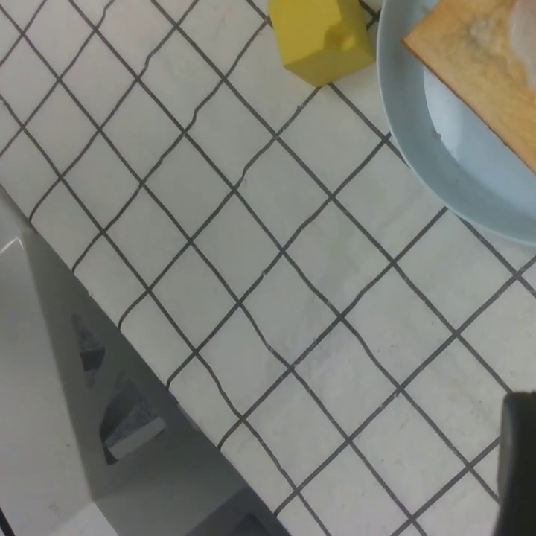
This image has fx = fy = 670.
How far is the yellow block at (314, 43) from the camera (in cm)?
32.8
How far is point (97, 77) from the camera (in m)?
0.420
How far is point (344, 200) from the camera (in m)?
0.349
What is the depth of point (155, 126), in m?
0.400
